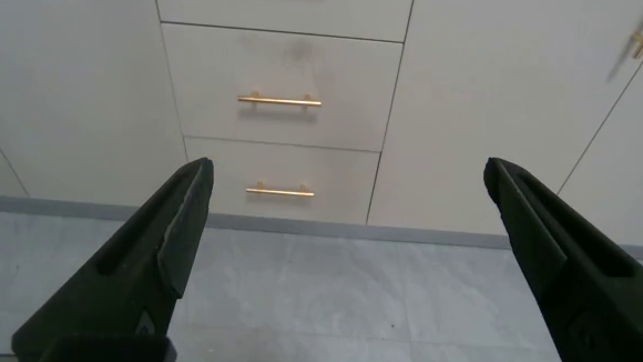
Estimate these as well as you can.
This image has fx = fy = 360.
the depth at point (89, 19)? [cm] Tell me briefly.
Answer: From where the picture was taken, point (89, 19) is about 58.9 centimetres away.
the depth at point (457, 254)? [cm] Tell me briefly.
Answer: From where the picture was taken, point (457, 254) is about 94.1 centimetres away.
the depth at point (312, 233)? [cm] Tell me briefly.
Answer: From where the picture was taken, point (312, 233) is about 96.3 centimetres away.
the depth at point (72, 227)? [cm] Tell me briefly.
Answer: From where the picture was taken, point (72, 227) is about 95.9 centimetres away.
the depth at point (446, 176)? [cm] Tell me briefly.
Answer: From where the picture was taken, point (446, 176) is about 79.4 centimetres away.
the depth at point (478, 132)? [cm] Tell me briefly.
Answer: From where the picture was taken, point (478, 132) is about 71.4 centimetres away.
